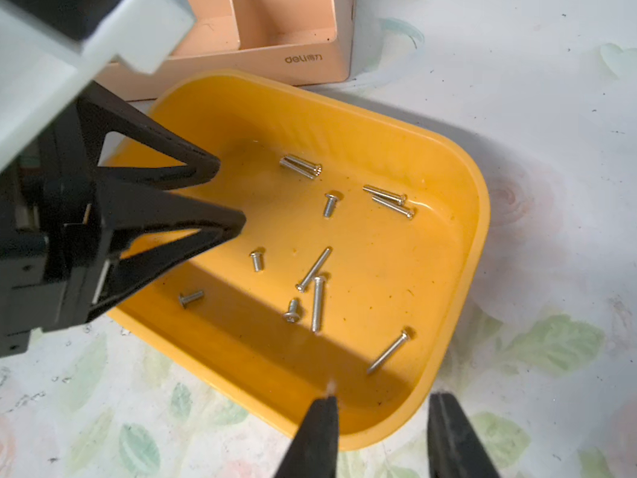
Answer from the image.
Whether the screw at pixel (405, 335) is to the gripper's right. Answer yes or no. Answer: Yes.
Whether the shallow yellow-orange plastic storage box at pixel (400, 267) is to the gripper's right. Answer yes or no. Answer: Yes.
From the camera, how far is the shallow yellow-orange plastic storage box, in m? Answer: 0.279 m.
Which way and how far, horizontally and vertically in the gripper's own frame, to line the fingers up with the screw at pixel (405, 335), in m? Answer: Right: 0.019 m, then down: 0.106 m.
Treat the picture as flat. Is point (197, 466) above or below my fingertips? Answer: Below.
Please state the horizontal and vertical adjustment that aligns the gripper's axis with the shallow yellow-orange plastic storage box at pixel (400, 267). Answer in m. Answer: Right: 0.018 m, then down: 0.087 m.
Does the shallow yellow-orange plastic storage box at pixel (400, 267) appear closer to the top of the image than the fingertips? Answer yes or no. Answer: Yes.
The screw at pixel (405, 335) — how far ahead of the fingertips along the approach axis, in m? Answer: 0.124 m.
